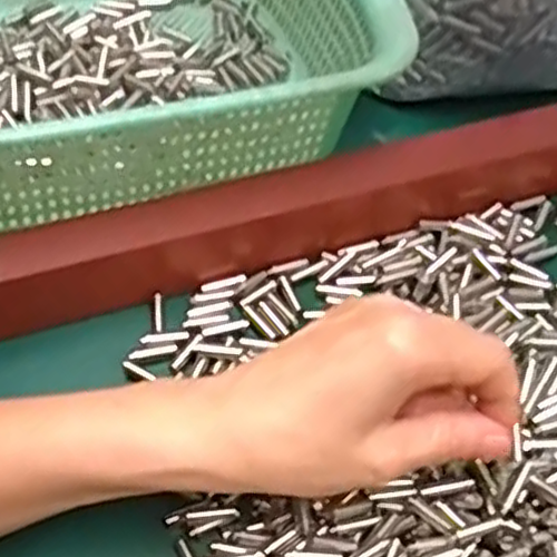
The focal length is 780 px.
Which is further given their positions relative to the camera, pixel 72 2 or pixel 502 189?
pixel 72 2

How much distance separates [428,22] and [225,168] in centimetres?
13.3

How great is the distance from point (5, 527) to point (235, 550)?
84 mm

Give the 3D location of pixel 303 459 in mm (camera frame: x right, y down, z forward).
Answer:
(8, 59, 249)

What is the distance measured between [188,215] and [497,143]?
15.6 cm

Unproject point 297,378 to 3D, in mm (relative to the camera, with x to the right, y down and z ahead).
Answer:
(6, 33, 256)

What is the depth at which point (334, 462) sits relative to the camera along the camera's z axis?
0.827 ft

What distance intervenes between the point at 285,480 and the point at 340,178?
168 mm

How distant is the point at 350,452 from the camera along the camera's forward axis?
0.25m

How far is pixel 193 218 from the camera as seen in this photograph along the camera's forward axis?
1.130ft

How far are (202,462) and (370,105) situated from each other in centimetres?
28.2

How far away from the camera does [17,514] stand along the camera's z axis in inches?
9.85

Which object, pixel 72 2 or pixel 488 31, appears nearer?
pixel 488 31

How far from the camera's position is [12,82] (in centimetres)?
42.8

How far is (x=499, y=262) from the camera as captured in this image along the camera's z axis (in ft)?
1.27

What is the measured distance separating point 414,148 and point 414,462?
172 mm

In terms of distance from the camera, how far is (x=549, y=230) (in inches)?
15.96

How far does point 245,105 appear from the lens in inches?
13.28

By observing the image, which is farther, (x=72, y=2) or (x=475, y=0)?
(x=72, y=2)

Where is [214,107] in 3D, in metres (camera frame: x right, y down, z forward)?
(-0.027, -0.067, 0.331)

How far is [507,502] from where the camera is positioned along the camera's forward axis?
29.1 centimetres
